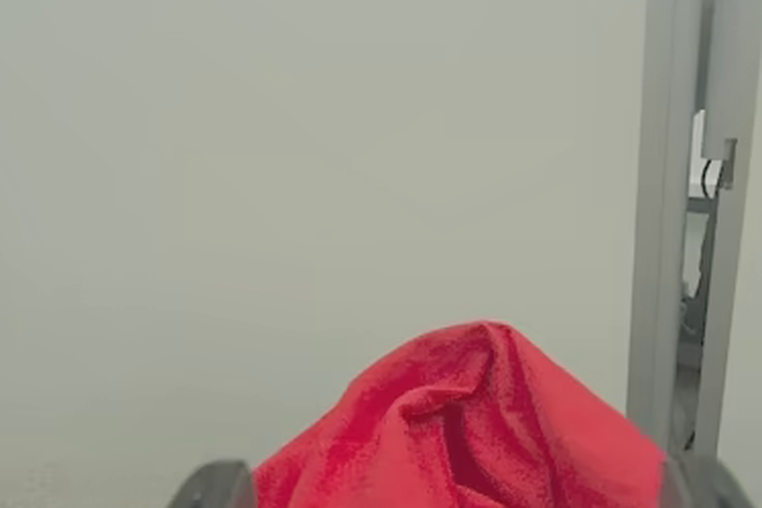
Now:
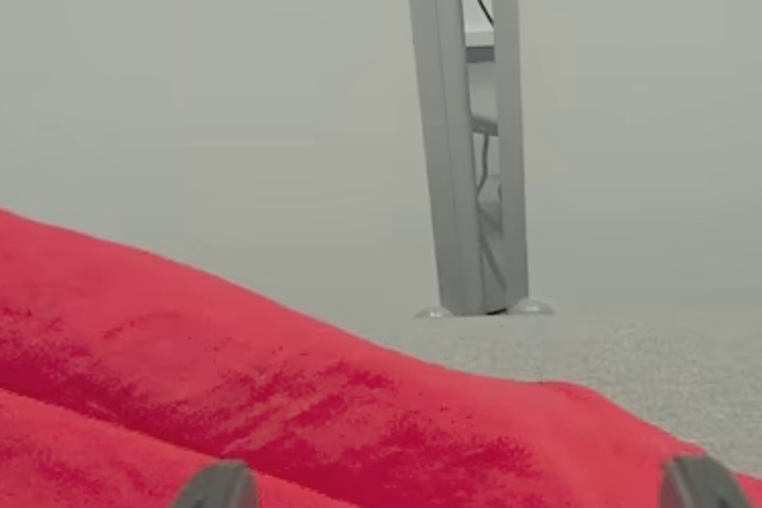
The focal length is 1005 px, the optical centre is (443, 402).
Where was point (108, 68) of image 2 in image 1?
[334, 205]
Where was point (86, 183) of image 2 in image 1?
[293, 308]
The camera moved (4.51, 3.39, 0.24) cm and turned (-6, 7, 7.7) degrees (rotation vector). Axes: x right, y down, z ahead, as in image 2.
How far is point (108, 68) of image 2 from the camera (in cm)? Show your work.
Same point in image 1: (334, 205)
Lens distortion: small
Without the rotation = (334, 205) rotated by (6, -7, -7.7) degrees = (169, 113)
Shift in x = 169 - 108 = 61 px
Pixels from centre = 169 - 443 = -274 px
Depth = (focal length * move right - pixels from centre * move ahead) / shift = (1005 * 4.51 - (-274) * 0.24) / 61 = (4532.55 - (-65.76)) / 61 = 4598.31 / 61 = 75.4 cm
